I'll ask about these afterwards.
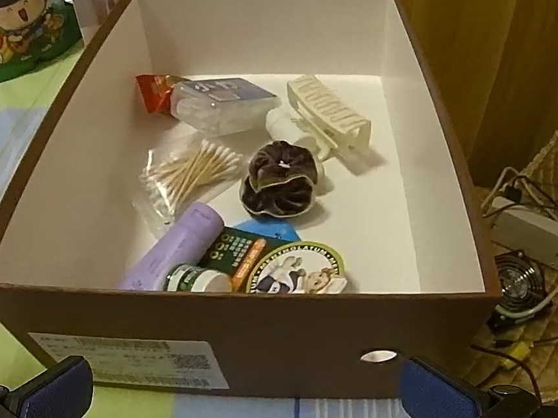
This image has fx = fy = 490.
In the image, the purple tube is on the left.
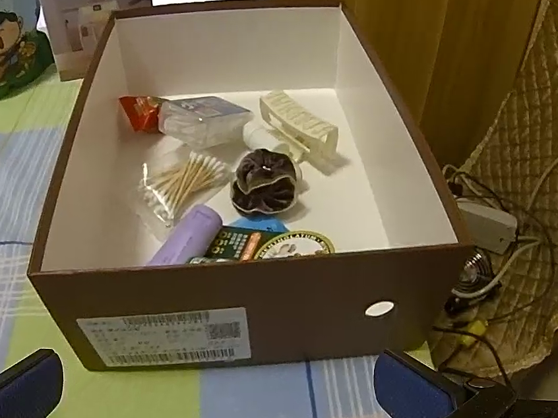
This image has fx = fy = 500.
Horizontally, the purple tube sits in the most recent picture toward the left.
